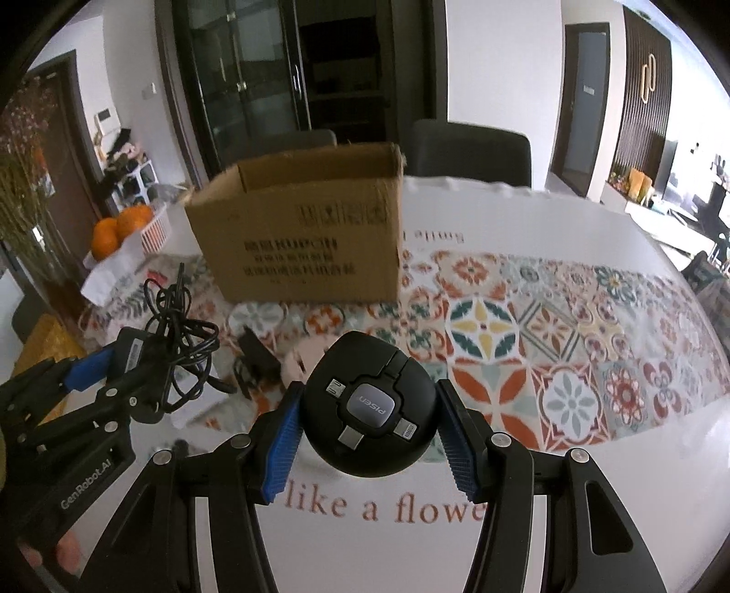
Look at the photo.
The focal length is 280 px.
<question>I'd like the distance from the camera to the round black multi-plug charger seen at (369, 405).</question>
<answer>95 millimetres</answer>
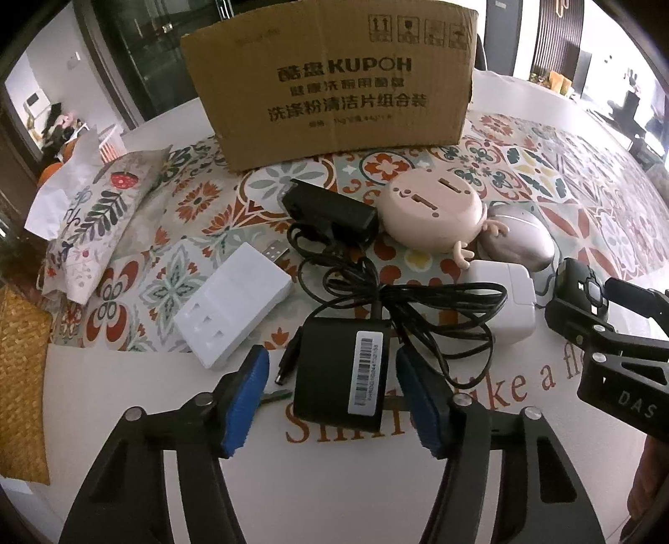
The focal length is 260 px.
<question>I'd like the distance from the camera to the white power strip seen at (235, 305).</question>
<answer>145 millimetres</answer>
